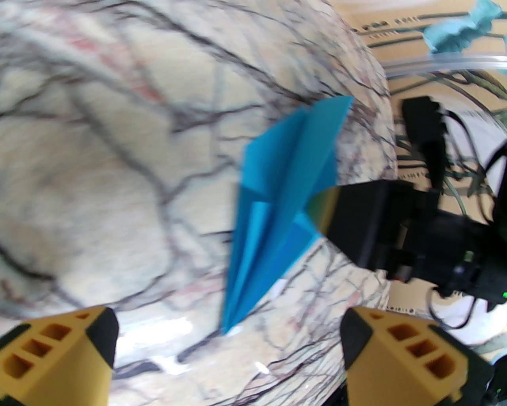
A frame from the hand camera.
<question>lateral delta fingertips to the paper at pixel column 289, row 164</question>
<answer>right 6.2 centimetres</answer>
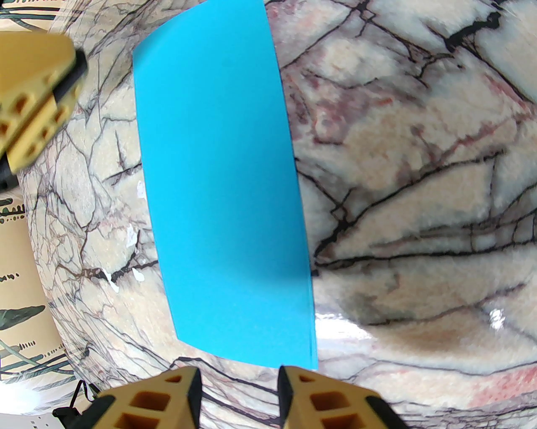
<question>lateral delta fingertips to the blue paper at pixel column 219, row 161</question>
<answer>left 1.4 centimetres</answer>
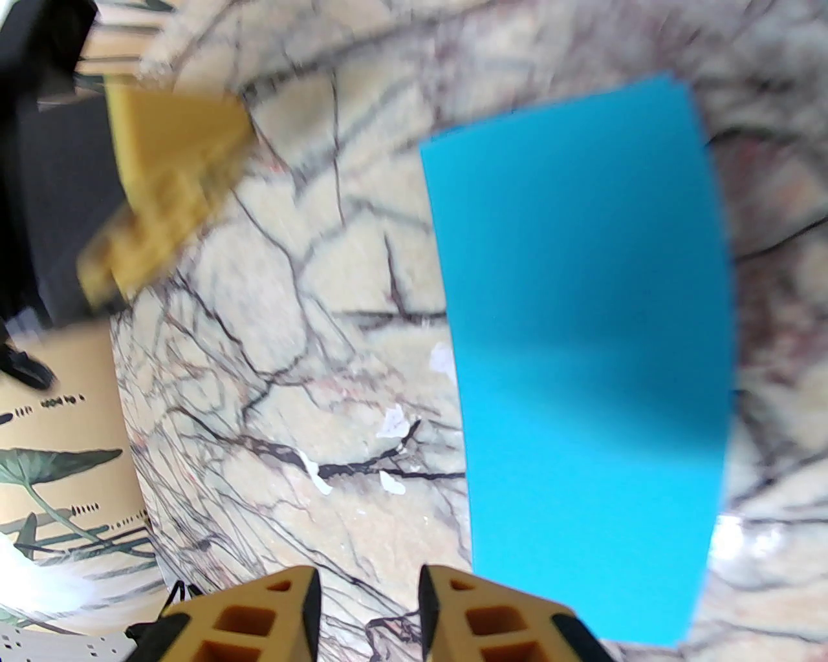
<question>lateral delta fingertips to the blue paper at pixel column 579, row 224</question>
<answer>right 6.0 centimetres</answer>
